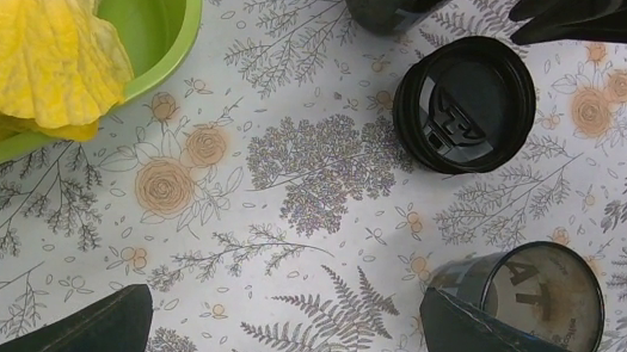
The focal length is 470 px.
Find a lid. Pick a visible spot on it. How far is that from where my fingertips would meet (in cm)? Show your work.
Where the fingertips would meet: pixel (286, 298), depth ≈ 14.9 cm
Lid: pixel (465, 100), depth ≈ 33.3 cm
Forward = object depth - fingertip depth = 33.3 - 14.9 = 18.4 cm
Right of the fingertips ≈ 12.6 cm
Down from the fingertips ≈ -11.9 cm
Total distance = √(forward² + right² + down²) = √(18.4² + 12.6² + (-11.9)²) = 25.3 cm
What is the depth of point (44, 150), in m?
0.31
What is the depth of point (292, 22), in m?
0.35
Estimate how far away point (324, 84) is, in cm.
35.1
